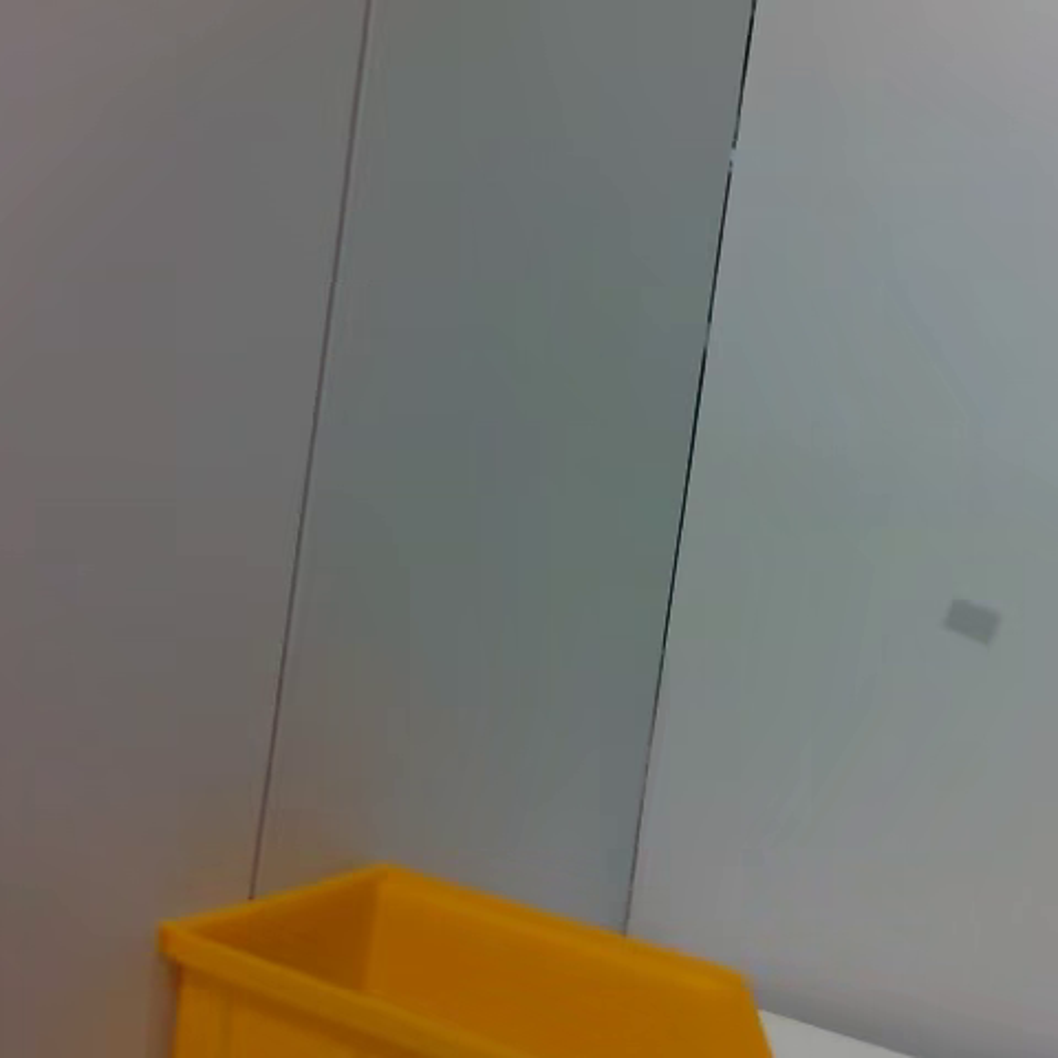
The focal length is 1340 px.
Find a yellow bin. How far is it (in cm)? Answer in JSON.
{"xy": [382, 959], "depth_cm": 62.0}
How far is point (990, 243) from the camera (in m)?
0.866
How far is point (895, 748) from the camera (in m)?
0.881
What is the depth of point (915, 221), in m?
0.886
